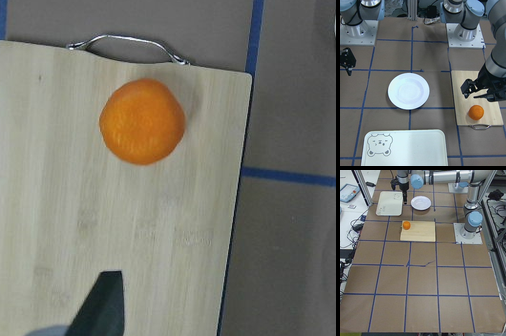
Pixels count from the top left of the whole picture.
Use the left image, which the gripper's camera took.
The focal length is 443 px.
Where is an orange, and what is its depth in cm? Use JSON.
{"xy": [142, 120], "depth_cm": 35.6}
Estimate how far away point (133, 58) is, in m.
0.42
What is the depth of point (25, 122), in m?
0.42
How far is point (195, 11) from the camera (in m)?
0.42
